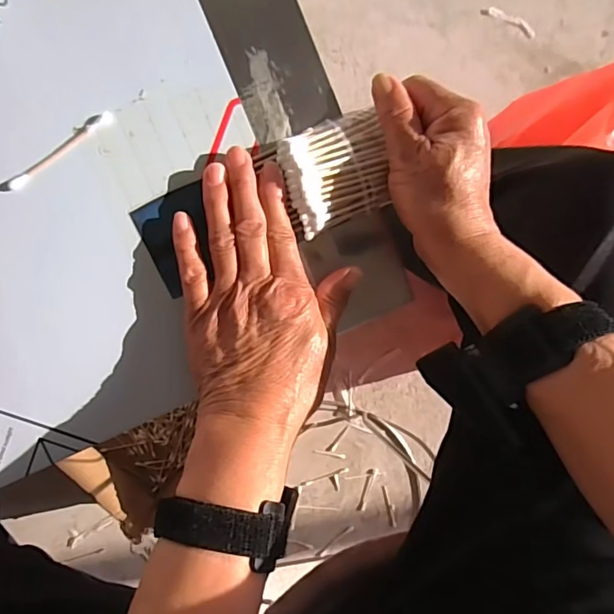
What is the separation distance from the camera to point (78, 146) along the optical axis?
0.30 metres

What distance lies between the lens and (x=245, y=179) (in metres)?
0.30

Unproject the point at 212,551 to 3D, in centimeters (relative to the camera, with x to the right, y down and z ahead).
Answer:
(-4.7, 12.1, 23.6)

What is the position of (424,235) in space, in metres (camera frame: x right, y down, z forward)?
(0.066, -0.041, 0.307)

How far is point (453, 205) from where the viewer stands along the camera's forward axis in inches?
11.70

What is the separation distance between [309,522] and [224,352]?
603 mm

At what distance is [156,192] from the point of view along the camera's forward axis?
30.8 centimetres

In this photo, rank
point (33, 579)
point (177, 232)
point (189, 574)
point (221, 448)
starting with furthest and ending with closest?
point (33, 579), point (177, 232), point (221, 448), point (189, 574)

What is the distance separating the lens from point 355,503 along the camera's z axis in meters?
0.81

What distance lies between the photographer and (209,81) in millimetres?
313

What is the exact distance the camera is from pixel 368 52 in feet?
2.65

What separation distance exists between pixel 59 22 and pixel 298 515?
2.362ft

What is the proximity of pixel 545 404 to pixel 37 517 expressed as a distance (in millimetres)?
751

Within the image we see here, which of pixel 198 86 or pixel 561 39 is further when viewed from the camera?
pixel 561 39

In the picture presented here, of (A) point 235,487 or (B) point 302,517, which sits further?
(B) point 302,517

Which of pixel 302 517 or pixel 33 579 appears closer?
pixel 33 579

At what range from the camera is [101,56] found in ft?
0.98

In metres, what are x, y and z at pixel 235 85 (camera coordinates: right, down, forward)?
(-0.046, -0.135, 0.317)

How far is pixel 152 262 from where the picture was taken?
31.1 cm

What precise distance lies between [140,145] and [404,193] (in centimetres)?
16.2

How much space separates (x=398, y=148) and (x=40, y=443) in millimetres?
286

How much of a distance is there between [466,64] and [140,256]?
0.72 meters

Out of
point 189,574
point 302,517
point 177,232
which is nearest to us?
point 189,574
